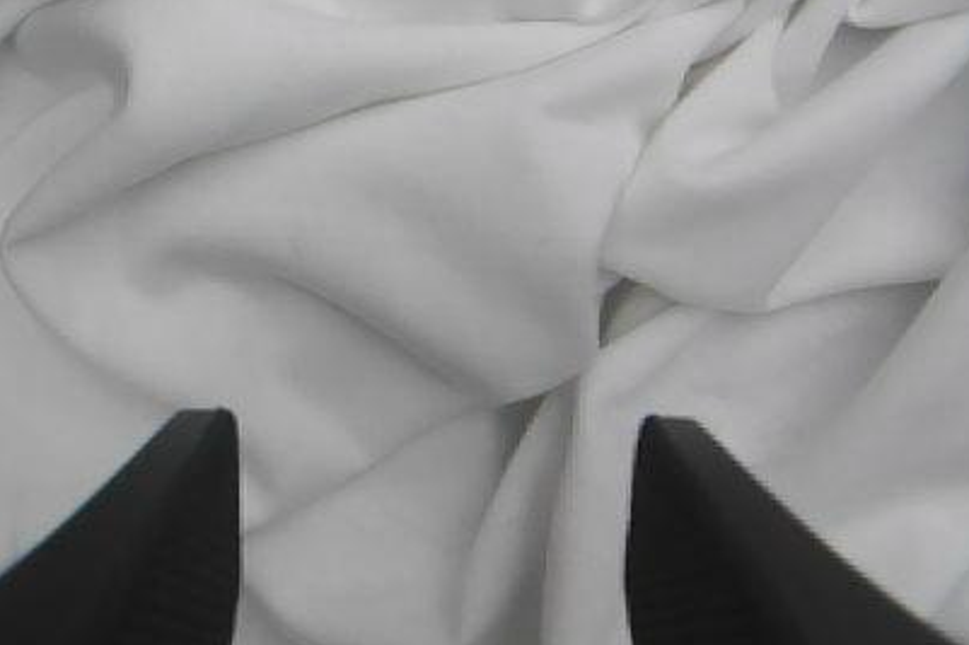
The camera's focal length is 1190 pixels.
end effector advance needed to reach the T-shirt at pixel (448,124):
0.117 m
